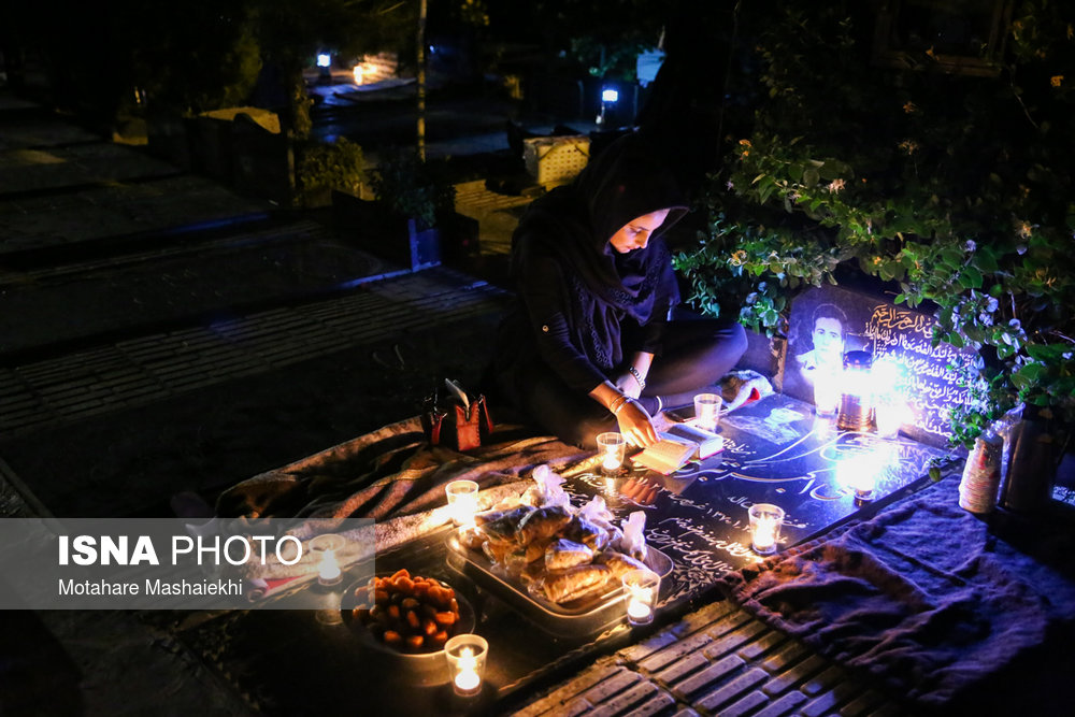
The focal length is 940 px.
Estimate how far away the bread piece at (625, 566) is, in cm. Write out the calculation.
Edges: (605, 551), (649, 571)
Physical span ≈ 19.2 cm
Apparent span = √((649 - 605)² + (571 - 551)²) = 48 px
Distance = focal length · physical span / apparent span = 940 · 19.2 / 48 = 376.0 cm
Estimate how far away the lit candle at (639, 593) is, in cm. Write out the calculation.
Edges: (641, 569), (641, 625)
Physical span ≈ 21.6 cm
Apparent span = 625 - 569 = 56 px
Distance = focal length · physical span / apparent span = 940 · 21.6 / 56 = 362.6 cm
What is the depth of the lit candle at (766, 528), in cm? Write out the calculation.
Edges: (766, 503), (766, 555)
Physical span ≈ 22.4 cm
Apparent span = 555 - 503 = 52 px
Distance = focal length · physical span / apparent span = 940 · 22.4 / 52 = 404.9 cm
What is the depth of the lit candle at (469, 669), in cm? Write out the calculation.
Edges: (466, 633), (466, 697)
Physical span ≈ 21.9 cm
Apparent span = 697 - 633 = 64 px
Distance = focal length · physical span / apparent span = 940 · 21.9 / 64 = 321.7 cm
